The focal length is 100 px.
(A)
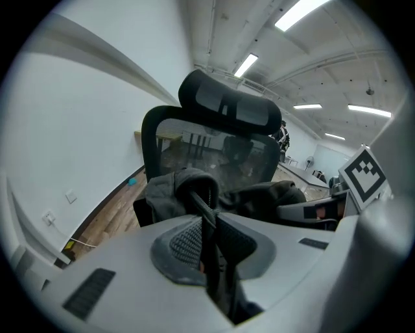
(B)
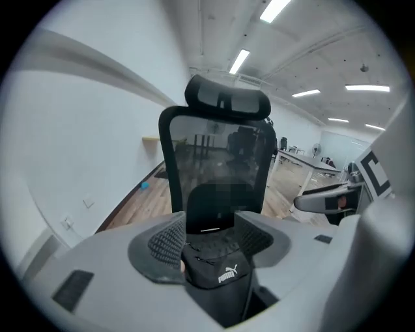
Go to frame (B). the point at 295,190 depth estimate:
163.5 centimeters
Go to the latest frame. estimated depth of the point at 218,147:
37.7 centimeters
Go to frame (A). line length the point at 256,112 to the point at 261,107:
2.9 centimeters
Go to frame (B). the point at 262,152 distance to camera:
41.9 centimeters
